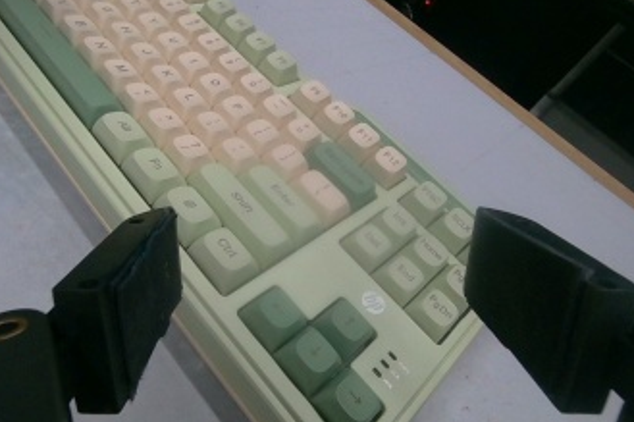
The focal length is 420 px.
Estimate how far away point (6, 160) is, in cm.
17.7
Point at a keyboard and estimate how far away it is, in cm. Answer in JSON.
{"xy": [184, 120], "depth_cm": 19.3}
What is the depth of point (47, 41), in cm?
19.1
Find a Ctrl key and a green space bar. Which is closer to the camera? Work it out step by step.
Ctrl key: pixel (218, 253), depth ≈ 15.2 cm
Green space bar: pixel (81, 89), depth ≈ 18.0 cm
Depths: 15.2 < 18.0
Closer: Ctrl key
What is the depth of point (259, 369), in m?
0.137
